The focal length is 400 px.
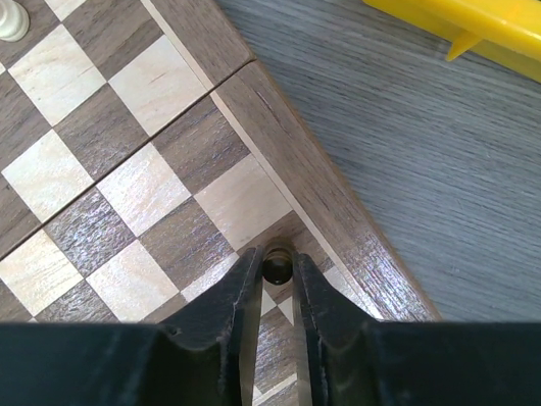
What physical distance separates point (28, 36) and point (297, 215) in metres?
0.131

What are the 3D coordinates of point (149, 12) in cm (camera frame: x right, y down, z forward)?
(-4.8, -7.5, 16.1)

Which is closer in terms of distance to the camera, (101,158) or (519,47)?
(519,47)

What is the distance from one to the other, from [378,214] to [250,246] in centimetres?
6.4

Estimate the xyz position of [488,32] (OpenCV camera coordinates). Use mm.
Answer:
(70, -55, 126)

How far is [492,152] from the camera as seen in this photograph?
183mm

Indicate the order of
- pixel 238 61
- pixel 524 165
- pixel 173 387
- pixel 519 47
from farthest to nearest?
pixel 524 165, pixel 238 61, pixel 519 47, pixel 173 387

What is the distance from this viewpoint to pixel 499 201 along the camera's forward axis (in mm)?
185

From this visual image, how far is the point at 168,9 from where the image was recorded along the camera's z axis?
0.160 m

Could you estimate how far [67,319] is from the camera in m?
0.177

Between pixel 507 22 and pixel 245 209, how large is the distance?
11.2 cm

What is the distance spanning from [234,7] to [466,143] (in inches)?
4.87

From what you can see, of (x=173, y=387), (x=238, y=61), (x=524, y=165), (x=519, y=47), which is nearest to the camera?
(x=173, y=387)

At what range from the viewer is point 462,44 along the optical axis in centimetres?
15.2

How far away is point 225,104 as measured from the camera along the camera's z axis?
16.3 cm

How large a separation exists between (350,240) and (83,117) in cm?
12.2

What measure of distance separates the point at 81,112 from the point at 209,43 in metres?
0.060

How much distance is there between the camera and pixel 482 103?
7.13 inches

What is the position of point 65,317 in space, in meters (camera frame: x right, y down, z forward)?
(-0.091, 0.051, 0.177)

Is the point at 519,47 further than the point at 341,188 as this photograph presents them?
No

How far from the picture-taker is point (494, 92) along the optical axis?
7.09 inches

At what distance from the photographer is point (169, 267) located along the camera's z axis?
172 mm
